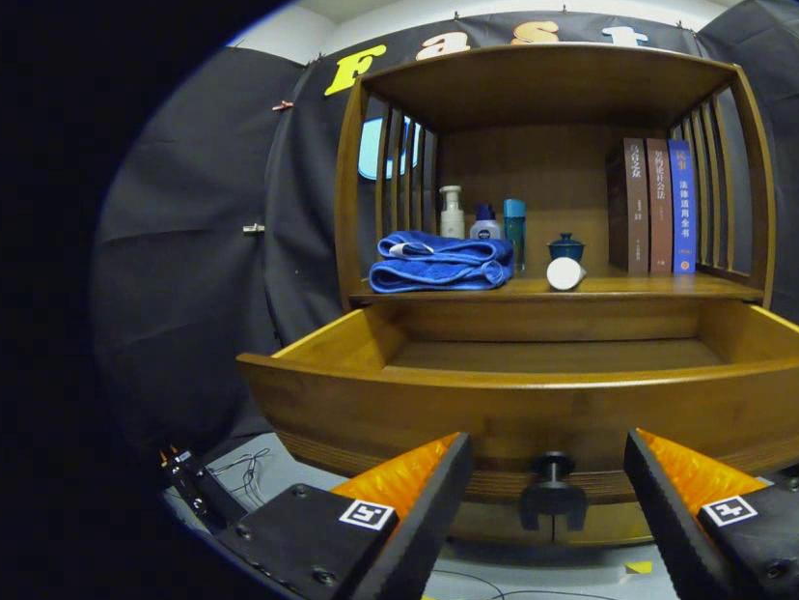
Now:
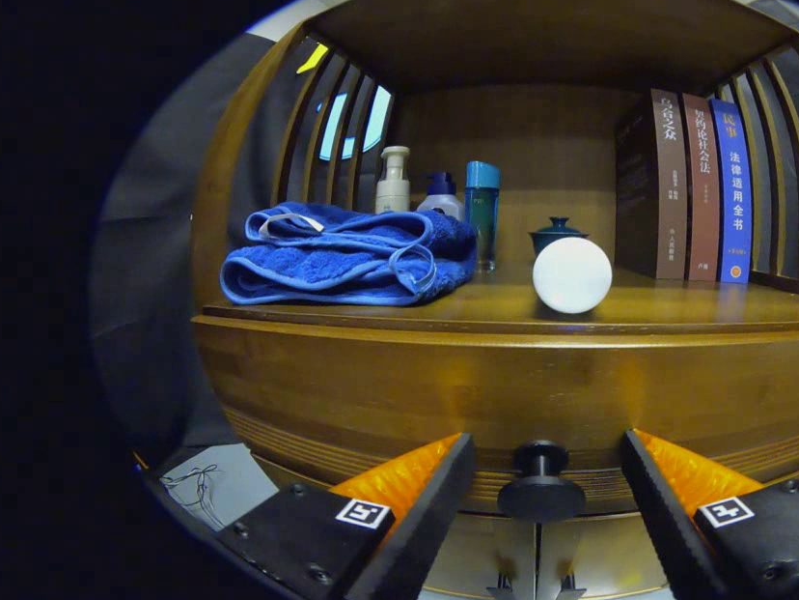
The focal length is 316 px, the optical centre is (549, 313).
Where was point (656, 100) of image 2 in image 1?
[627, 148]
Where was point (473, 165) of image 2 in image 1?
[508, 202]
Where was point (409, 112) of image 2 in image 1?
[450, 148]
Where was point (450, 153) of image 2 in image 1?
[485, 182]
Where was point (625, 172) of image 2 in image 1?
[612, 196]
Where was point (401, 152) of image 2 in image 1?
[456, 189]
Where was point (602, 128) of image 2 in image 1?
[596, 159]
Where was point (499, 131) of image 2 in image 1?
[520, 166]
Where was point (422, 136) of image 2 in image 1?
[462, 168]
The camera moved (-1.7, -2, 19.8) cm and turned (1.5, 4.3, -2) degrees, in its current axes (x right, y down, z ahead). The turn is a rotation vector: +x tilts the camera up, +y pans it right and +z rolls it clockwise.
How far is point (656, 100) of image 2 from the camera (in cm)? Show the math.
Match in image 1: (627, 148)
Lens distortion: too large to triangulate
Depth by eye ≈ 25.8 cm
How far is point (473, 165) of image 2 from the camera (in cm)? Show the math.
Match in image 1: (508, 202)
Lens distortion: too large to triangulate
Depth by eye ≈ 31.4 cm
